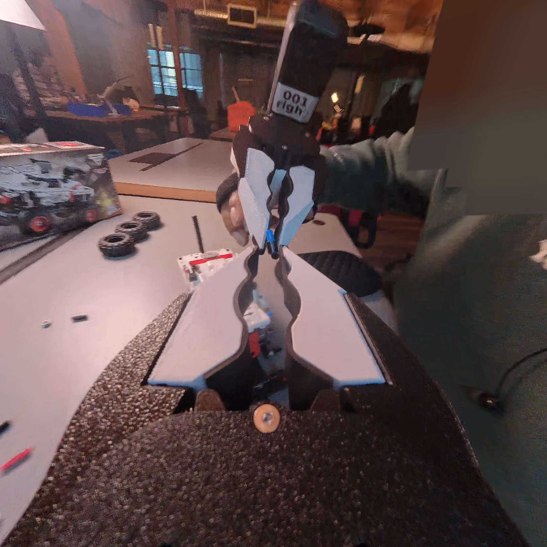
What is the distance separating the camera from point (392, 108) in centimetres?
270.8

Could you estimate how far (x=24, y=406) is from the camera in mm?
204

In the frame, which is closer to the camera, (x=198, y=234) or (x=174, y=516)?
(x=174, y=516)

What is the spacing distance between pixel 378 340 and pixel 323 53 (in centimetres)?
21.1

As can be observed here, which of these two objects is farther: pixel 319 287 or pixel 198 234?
pixel 198 234

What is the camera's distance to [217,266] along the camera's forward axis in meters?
0.265

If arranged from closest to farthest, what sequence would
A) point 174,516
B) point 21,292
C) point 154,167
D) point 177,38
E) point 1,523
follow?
point 174,516, point 1,523, point 21,292, point 154,167, point 177,38

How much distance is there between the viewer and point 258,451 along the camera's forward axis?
0.155ft

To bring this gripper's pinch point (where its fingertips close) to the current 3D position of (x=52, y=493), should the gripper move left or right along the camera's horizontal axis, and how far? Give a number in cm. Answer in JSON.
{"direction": "left", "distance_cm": 4.3}

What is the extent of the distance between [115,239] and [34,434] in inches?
12.45

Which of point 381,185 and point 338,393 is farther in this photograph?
point 381,185

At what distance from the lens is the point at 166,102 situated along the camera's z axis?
437.9 cm

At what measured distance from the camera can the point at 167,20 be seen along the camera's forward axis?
13.693ft

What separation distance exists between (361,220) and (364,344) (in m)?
1.230

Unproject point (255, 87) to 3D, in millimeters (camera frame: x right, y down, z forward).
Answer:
(-376, -3922, 4850)

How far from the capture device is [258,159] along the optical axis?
197 millimetres

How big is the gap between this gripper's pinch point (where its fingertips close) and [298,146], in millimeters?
127

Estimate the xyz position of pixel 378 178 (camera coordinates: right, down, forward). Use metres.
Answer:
(0.172, -0.155, 0.375)

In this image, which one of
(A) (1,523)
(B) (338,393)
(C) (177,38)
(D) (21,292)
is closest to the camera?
(B) (338,393)

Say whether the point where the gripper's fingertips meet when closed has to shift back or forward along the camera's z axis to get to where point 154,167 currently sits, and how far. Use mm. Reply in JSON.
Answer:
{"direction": "forward", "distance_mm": 661}

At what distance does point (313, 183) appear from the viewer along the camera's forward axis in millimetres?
205

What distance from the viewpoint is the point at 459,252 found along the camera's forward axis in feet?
0.830

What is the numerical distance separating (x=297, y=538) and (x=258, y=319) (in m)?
0.182

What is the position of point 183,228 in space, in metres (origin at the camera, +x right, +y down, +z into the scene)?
(-0.204, -0.102, 0.520)

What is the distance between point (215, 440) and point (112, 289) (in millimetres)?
366

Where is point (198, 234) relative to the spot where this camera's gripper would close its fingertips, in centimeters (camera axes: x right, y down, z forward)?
(-10.6, -4.1, 17.2)

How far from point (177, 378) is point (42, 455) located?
0.221 meters
